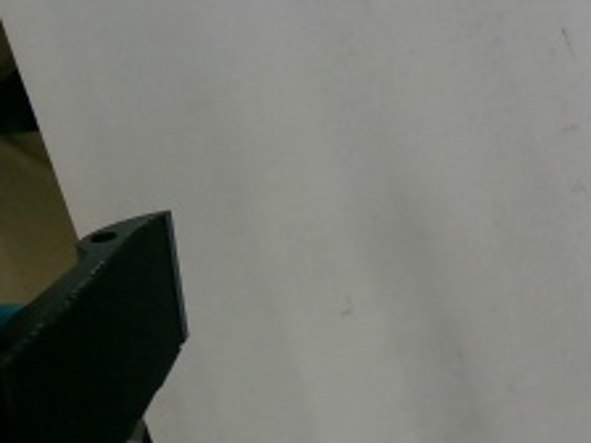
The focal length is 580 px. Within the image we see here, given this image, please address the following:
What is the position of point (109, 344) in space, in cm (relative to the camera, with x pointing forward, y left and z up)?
(8.4, 2.5, -1.7)

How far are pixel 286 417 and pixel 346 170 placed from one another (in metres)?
0.112

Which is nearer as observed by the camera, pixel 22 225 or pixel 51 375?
pixel 51 375

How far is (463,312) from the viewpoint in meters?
0.248

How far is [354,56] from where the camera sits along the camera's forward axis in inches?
10.08

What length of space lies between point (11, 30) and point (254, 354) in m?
0.183

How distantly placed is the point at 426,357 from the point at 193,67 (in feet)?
0.546

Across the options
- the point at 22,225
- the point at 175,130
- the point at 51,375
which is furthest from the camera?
the point at 22,225

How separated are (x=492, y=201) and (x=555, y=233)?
3.2 centimetres

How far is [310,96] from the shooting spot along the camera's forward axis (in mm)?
259

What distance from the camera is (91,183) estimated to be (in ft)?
0.892

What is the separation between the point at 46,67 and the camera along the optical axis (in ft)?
0.905

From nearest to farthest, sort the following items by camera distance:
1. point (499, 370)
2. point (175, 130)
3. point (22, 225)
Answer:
1. point (499, 370)
2. point (175, 130)
3. point (22, 225)

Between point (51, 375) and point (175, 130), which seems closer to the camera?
point (51, 375)

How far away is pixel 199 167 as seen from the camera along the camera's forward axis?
0.870 feet

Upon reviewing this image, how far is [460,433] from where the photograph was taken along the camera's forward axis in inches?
9.77

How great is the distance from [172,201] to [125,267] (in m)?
0.181

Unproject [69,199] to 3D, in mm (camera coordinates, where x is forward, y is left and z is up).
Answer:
(273, 98, 10)

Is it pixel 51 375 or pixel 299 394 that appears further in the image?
pixel 299 394

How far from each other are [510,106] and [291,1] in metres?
0.111

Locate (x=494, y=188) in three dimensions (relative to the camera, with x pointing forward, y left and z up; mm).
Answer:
(247, -89, 15)

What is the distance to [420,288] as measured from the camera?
251 mm

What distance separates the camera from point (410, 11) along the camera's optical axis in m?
0.253
